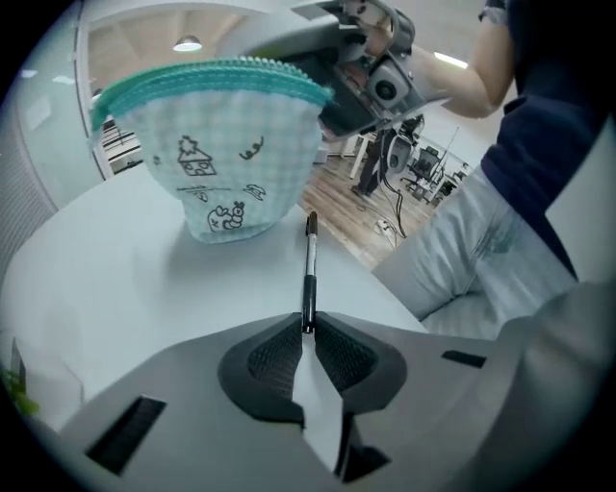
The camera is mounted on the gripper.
Operator: Is it the case that the spot at (330,163) lies farther from the camera than the spot at (262,260)? Reply YES or NO.
Robot: YES.
Operator: Has the spot at (336,164) got more than 200 inches of space between it and the camera? Reply YES or NO.
Robot: NO.
Operator: What's the depth of the spot at (337,166) in this frame?
Robot: 97.6 inches.
